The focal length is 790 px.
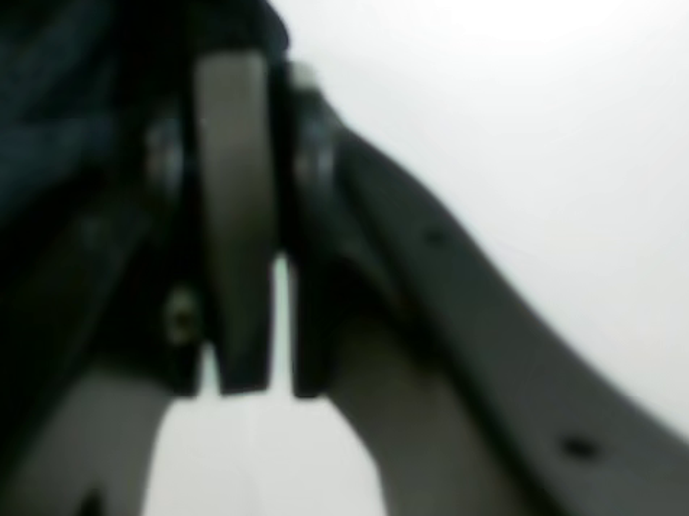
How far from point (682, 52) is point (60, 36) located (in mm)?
119

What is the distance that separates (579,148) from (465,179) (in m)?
0.02

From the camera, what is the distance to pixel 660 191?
16.3 cm

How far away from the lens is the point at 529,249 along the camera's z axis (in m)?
0.16

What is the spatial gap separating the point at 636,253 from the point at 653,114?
0.03m

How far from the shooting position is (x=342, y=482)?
5.95 inches

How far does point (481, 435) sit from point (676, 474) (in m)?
0.01

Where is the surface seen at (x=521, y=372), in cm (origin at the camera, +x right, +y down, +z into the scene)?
(1.4, 0.9, 6.7)

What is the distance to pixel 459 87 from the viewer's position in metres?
0.15

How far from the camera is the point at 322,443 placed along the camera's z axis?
0.15 meters

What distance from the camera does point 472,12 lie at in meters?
0.15

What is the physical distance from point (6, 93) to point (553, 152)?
101 mm

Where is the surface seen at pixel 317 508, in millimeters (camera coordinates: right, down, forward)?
(-5, 45, 150)

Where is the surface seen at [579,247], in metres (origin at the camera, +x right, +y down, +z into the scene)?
(0.045, -0.002, 0.159)

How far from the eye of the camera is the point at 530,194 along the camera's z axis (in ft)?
0.51

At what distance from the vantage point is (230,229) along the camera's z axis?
94mm

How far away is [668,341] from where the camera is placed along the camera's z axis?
16.6 centimetres
